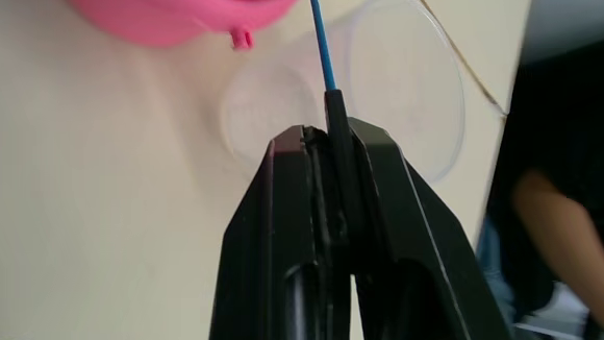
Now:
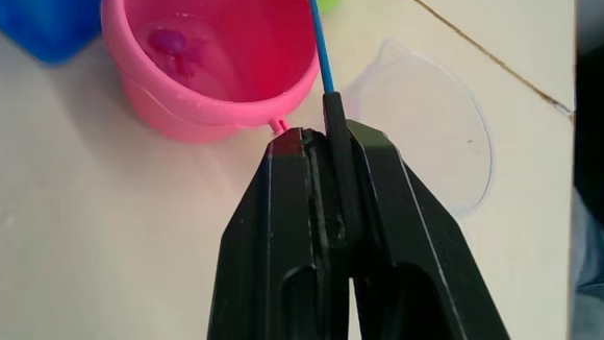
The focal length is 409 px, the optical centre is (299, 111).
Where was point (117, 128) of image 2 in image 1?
[36, 3]
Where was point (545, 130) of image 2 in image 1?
[481, 125]
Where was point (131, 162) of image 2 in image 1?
[49, 49]
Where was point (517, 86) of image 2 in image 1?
[467, 76]
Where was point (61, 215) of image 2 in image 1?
out of view
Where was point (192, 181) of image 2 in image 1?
[121, 90]
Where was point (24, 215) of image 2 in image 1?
out of view
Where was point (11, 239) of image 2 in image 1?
out of view
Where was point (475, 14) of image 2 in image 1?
out of view
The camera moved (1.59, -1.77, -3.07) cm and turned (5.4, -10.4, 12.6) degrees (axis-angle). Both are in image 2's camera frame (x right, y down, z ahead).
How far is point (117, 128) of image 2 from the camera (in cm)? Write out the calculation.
In image 1: (36, 3)
Lens distortion: small
Corrected for the turn = (36, 3) rotated by (-5.4, 10.4, -12.6) degrees = (122, 97)
Disparity in y = 97 − 128 = -31 px
Pixels from centre = 97 − 111 = -14 px
Depth = (focal length × move down − pixels from centre × move ahead) / disparity = (409 × (-1.77) − (-14) × (-3.07)) / (-31) = (-723.93 − 42.98) / (-31) = -766.91 / (-31) = 24.7 cm
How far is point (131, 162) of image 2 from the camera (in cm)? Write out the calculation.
In image 1: (49, 49)
Lens distortion: small
Corrected for the turn = (49, 49) rotated by (-5.4, 10.4, -12.6) degrees = (139, 135)
Disparity in y = 135 − 162 = -27 px
Pixels from centre = 135 − 111 = 24 px
Depth = (focal length × move down − pixels from centre × move ahead) / disparity = (409 × (-1.77) − 24 × (-3.07)) / (-27) = (-723.93 − (-73.68)) / (-27) = -650.25 / (-27) = 24.1 cm
